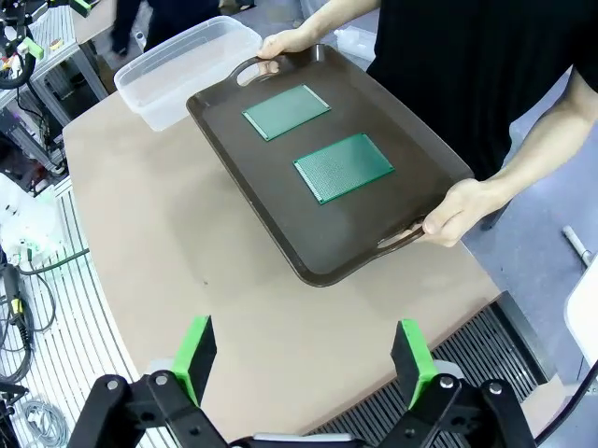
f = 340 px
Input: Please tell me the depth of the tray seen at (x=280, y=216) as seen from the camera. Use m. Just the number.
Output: 0.433
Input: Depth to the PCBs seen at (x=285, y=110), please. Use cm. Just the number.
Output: 51.1
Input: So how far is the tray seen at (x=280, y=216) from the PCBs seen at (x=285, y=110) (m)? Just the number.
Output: 0.188
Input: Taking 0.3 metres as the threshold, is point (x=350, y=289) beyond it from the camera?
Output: Yes
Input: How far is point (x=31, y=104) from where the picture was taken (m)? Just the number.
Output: 1.254
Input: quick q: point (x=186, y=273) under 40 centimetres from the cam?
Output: No
